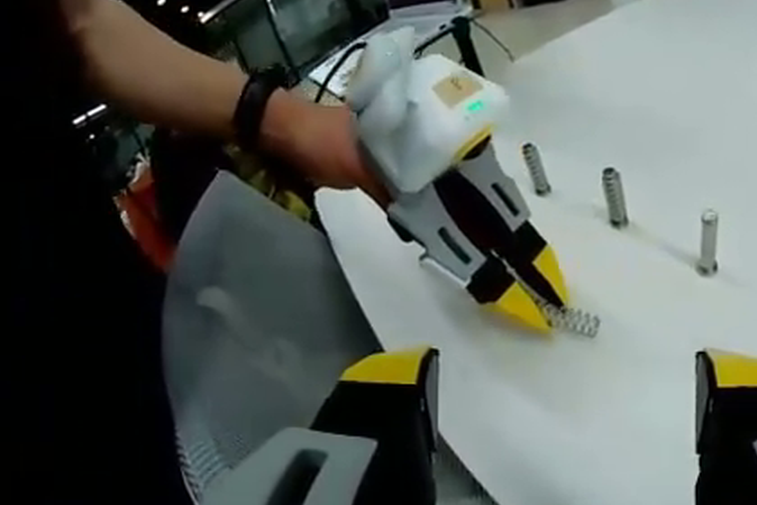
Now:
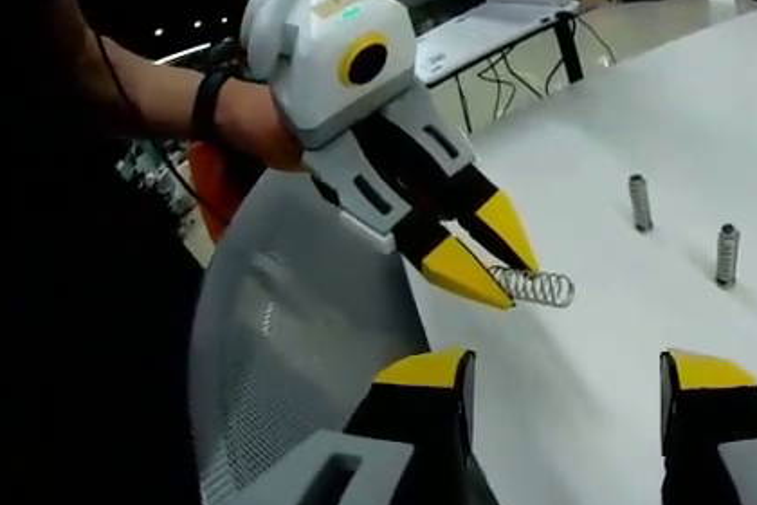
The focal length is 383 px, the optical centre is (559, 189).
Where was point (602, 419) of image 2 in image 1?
[533, 356]
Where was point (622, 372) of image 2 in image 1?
hidden
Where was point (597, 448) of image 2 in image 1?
[533, 382]
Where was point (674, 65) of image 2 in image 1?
[569, 56]
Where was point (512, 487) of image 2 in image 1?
[466, 433]
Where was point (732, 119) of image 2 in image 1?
[622, 94]
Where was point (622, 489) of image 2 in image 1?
[563, 415]
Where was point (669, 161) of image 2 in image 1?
[566, 136]
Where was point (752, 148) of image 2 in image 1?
[641, 115]
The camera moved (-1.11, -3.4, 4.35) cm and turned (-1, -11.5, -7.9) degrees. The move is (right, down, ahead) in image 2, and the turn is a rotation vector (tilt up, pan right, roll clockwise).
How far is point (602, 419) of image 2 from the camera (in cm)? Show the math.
Same point in image 1: (533, 356)
Lens distortion: too large to triangulate
Estimated depth ≈ 21.5 cm
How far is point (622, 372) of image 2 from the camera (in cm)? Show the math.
Same point in image 1: hidden, so can't triangulate
Estimated depth ≈ 24.0 cm
